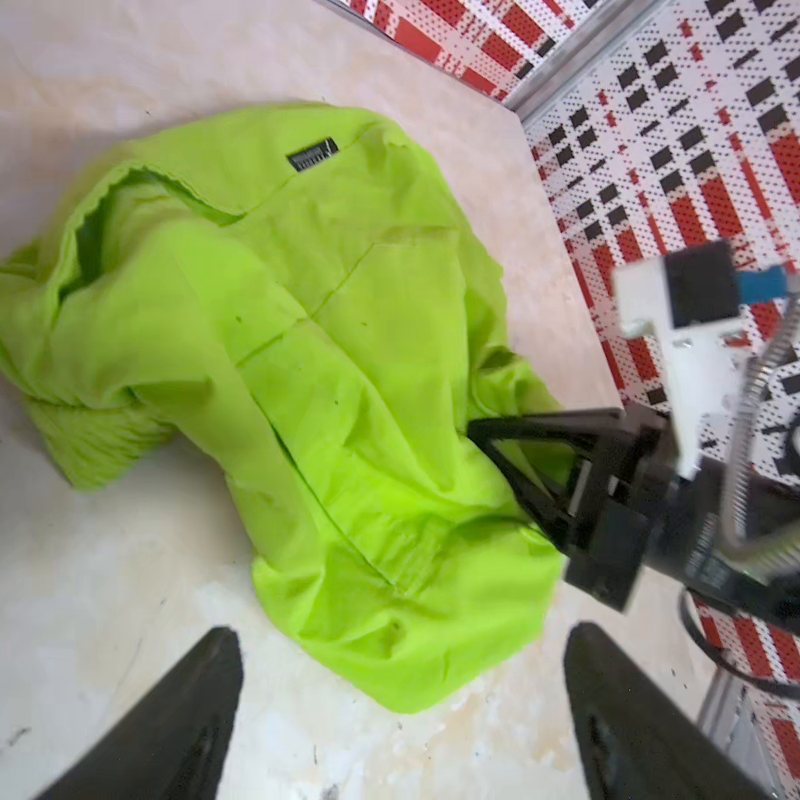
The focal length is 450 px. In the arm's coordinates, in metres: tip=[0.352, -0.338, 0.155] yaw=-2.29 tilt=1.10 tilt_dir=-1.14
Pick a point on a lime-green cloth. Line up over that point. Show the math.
Lime-green cloth: at (259, 307)
Spot straight below the gripper: (191, 654)
Gap right in the image: about -0.024 m, ignoring height (the point only appears right of the landing spot because of the viewpoint)
Gap up in the image: about 0.108 m
Image right, in the arm's axes = (cos(yaw), sin(yaw)) = (cos(-2.29), sin(-2.29)) = (-0.659, -0.752)
Image up, in the arm's axes = (-sin(yaw), cos(yaw)) = (0.752, -0.659)
Move = gap right * image right + gap up * image up = -0.024 * (-0.659, -0.752) + 0.108 * (0.752, -0.659) = (0.097, -0.053) m
Target = tip + move = (0.352, -0.338) + (0.097, -0.053) = (0.449, -0.391) m
Distance to move = sqrt(0.097^2 + (-0.053)^2) = 0.111 m
Lined up before moving (within 0.02 m)? 0.111 >= 0.02, so no
